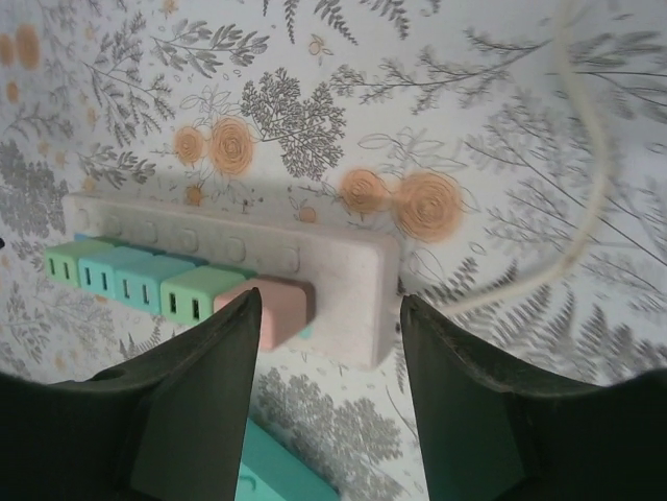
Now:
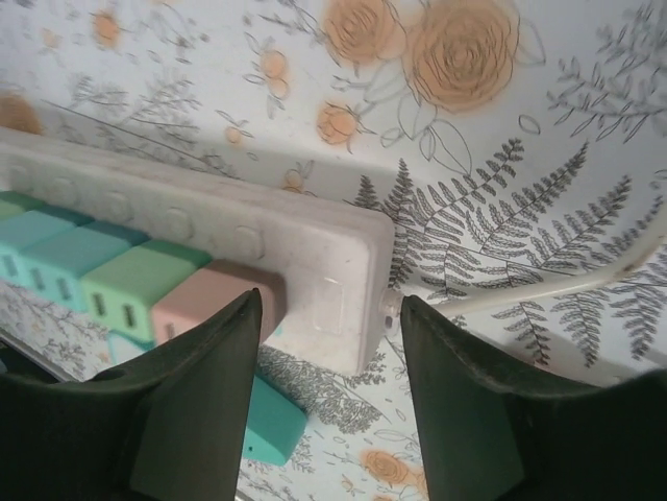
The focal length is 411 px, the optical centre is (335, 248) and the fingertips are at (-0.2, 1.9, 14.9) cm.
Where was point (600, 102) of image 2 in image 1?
[518, 234]
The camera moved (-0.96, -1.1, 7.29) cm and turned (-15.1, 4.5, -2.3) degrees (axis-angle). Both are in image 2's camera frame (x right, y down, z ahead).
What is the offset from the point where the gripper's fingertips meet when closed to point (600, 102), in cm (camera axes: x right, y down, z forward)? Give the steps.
Same point in image 1: (518, 234)
Lens distortion: small
With the camera's turn undone = (518, 234) rotated by (15.1, -4.5, 2.3) degrees = (490, 131)
Disparity in x = 490 − 600 = -110 px
Pixels from centre = 490 − 335 = 155 px
Depth = (focal length × move right − pixels from centre × move ahead) / disparity = (411 × (-0.96) − 155 × 7.29) / (-110) = (-394.56 − 1129.95) / (-110) = -1524.51 / (-110) = 13.9 cm
Right of the camera = (x − centre x) × depth / focal length = (600 − 335) × 13.9 / 411 = 9.0 cm
Down from the camera = (y − centre y) × depth / focal length = (102 − 248) × 13.9 / 411 = -4.9 cm
From the fingertips = (right, down, depth) − fingertips = (9.0, -4.9, 13.9) − (-0.2, 1.9, 14.9) = (9.2, -6.8, -1.0) cm
If I closed now, would that point be between the fingertips? no
